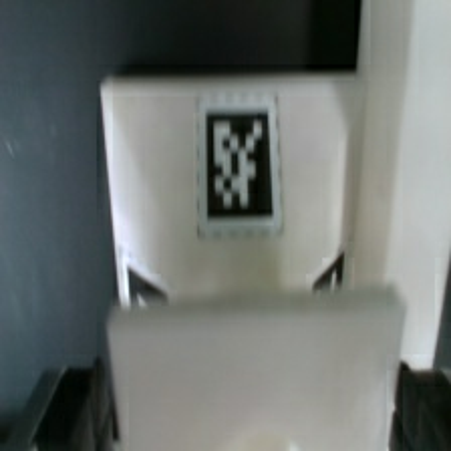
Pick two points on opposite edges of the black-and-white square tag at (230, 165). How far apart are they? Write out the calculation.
Real size ≈ 2.5 cm
Opposite edges: (200, 166), (279, 164)
Size in the image = sqrt((279 - 200)^2 + (166 - 164)^2) = 79 px
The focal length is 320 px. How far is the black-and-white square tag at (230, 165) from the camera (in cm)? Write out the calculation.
Depth = focal length * real size / size in the image = 320 * 2.5 / 79 = 10.1 cm
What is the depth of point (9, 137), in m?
0.11
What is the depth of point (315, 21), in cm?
10.8
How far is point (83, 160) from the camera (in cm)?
11.3
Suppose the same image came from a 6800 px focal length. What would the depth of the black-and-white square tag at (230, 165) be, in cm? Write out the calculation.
Depth = focal length * real size / size in the image = 6800 * 2.5 / 79 = 215.2 cm
